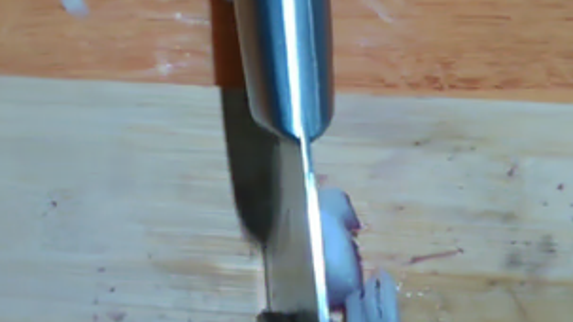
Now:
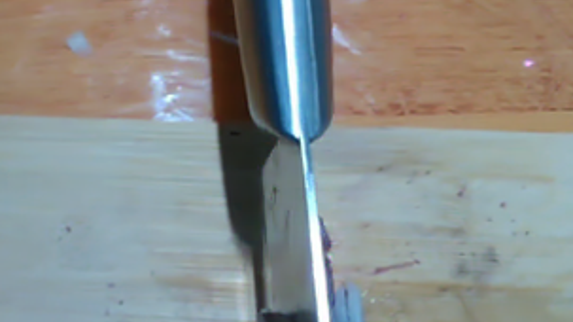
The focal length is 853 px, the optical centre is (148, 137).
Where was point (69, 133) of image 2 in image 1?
[59, 96]
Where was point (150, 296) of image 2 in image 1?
[146, 282]
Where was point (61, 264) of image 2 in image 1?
[44, 243]
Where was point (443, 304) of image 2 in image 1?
[491, 299]
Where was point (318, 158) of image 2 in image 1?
[345, 129]
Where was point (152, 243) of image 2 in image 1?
[150, 222]
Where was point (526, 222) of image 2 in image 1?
out of view
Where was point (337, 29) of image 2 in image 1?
out of view
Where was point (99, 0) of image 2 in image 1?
out of view
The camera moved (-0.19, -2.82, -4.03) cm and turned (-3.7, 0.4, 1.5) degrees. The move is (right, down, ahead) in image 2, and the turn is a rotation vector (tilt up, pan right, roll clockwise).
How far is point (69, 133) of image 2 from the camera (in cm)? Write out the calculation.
In image 1: (59, 96)
Lens distortion: small
With the camera's turn undone = (59, 96) rotated by (3.7, -0.4, -1.5) degrees = (51, 43)
Disparity in y = 43 - 133 = -90 px
Pixels from centre = 43 - 137 = -94 px
Depth = (focal length * move down - pixels from centre * move ahead) / disparity = (853 * (-2.82) - (-94) * (-4.03)) / (-90) = (-2405.46 - 378.82) / (-90) = -2784.28 / (-90) = 30.9 cm
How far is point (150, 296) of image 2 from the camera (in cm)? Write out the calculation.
In image 1: (146, 282)
Lens distortion: small
With the camera's turn undone = (146, 282) rotated by (3.7, -0.4, -1.5) degrees = (143, 226)
Disparity in y = 226 - 296 = -70 px
Pixels from centre = 226 - 137 = 89 px
Depth = (focal length * move down - pixels from centre * move ahead) / disparity = (853 * (-2.82) - 89 * (-4.03)) / (-70) = (-2405.46 - (-358.67)) / (-70) = -2046.79 / (-70) = 29.2 cm
